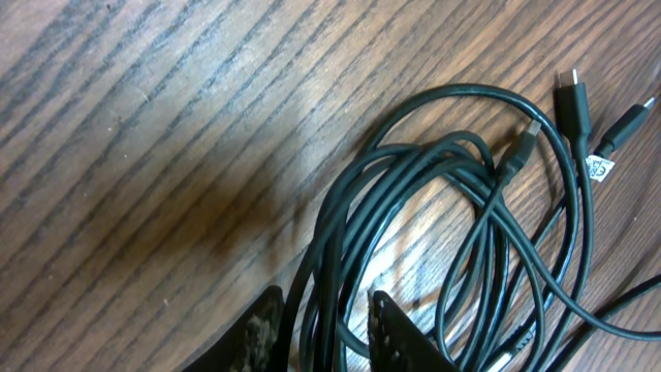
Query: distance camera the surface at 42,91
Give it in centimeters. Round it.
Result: 10 cm.
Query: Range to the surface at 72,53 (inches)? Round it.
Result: 4 in.
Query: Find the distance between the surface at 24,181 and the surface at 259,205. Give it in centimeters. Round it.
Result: 7 cm.
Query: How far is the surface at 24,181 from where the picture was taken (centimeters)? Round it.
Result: 10 cm.
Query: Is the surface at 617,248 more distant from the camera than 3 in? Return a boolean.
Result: True
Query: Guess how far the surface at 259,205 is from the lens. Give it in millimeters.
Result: 122 mm.
